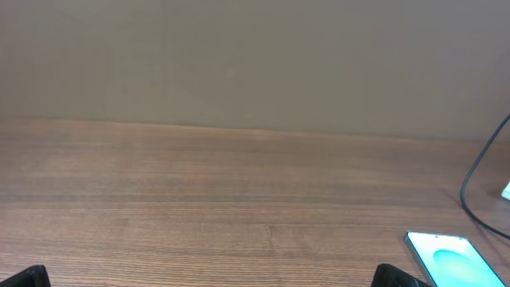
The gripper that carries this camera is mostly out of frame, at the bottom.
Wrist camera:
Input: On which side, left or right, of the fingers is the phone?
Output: Right.
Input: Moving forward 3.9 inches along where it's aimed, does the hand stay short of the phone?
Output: Yes.
